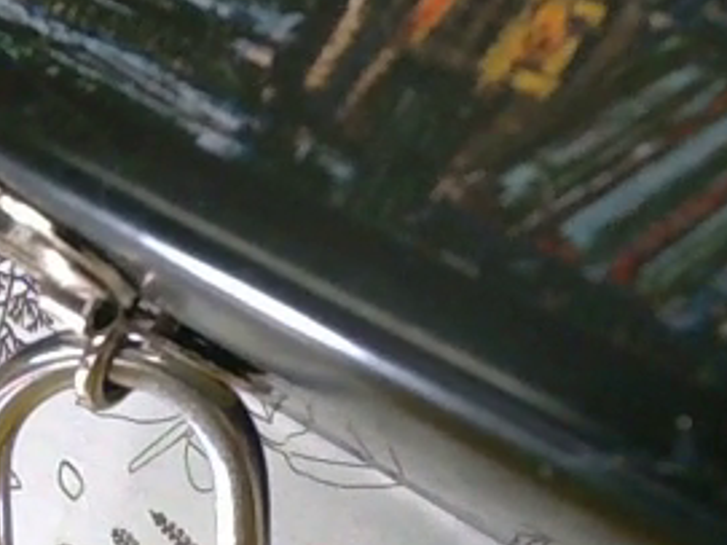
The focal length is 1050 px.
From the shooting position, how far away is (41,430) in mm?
137

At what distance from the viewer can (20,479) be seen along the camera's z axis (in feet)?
0.444

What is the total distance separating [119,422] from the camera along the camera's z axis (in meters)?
0.135

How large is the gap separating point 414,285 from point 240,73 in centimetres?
1.5

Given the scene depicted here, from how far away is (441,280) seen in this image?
0.164 ft

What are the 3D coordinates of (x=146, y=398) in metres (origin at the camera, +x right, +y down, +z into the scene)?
(-0.029, 0.017, 0.135)

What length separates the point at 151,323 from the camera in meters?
0.074

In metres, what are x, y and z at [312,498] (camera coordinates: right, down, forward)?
(-0.006, 0.027, 0.125)

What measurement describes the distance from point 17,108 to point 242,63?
14 mm

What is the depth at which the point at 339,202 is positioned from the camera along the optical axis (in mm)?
52

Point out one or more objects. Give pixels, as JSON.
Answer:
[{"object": "dark starry-night box", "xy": [516, 1]}]

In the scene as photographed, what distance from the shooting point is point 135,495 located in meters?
0.131

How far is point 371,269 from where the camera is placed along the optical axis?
0.051m
